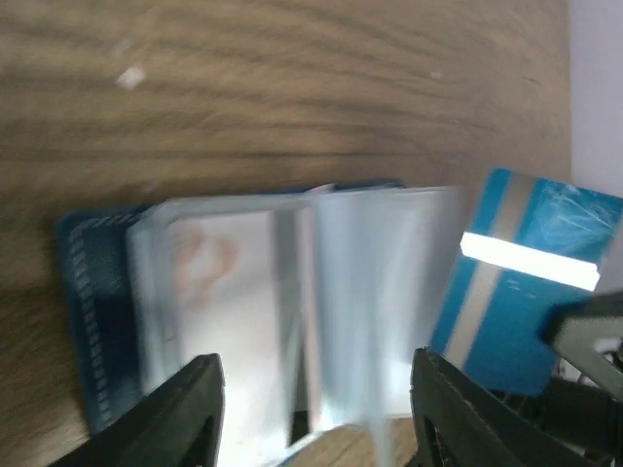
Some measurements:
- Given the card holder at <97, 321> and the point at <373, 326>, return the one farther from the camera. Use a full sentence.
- Measured from the camera, the farther of the card holder at <97, 321> and the point at <373, 326> is the point at <373, 326>.
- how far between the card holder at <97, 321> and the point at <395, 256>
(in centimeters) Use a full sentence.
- The vector from the card holder at <97, 321> to the point at <395, 256> has a length of 10.2 centimeters.
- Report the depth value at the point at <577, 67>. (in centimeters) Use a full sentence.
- The point at <577, 67> has a depth from the camera of 57.1 centimeters.
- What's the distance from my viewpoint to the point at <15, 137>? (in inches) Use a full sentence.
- The point at <15, 137> sits 3.4 inches from the camera.
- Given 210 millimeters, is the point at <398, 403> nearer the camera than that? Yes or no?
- Yes
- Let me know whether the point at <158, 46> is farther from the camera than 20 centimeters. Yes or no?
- No
